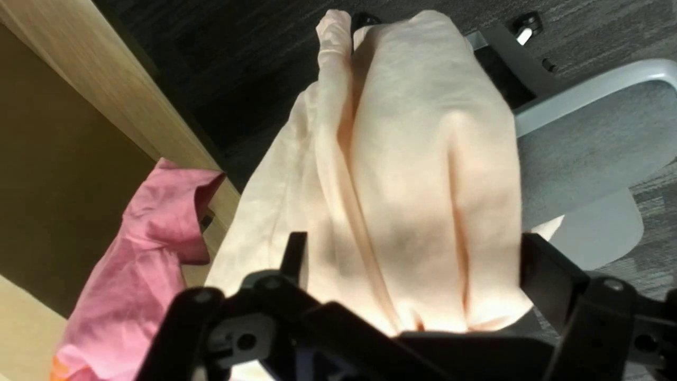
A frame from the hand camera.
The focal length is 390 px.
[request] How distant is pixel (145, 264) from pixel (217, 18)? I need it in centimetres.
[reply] Approximately 121.7 cm.
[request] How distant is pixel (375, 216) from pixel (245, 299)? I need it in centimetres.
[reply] Approximately 7.6 cm.
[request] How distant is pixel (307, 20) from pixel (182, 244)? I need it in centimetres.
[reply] Approximately 112.6 cm.
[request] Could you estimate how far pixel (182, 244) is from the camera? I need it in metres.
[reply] Approximately 0.285 m.
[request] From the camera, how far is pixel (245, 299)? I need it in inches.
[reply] Approximately 4.5 in.
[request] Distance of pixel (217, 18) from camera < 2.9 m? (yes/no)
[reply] Yes.
